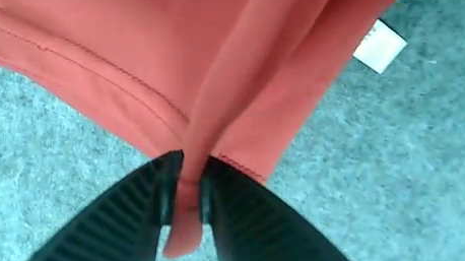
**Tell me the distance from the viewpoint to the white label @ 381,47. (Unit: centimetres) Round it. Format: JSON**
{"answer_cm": 16}

